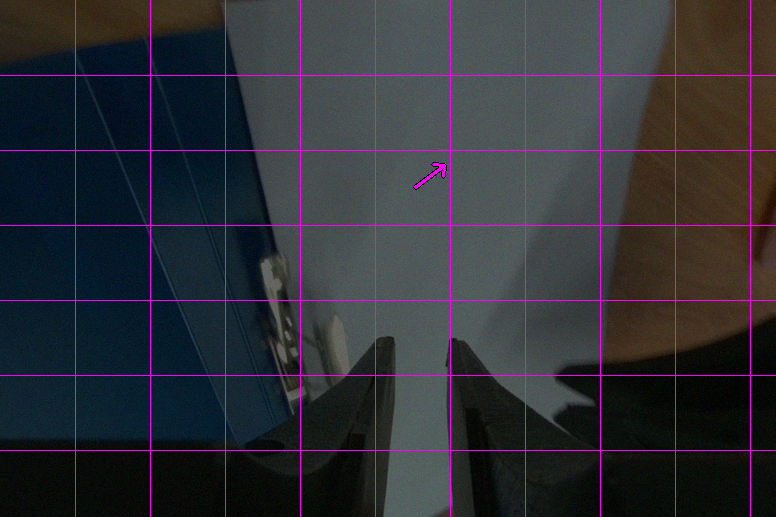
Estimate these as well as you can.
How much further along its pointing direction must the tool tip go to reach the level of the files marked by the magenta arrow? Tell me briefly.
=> Estimated 107 millimetres.
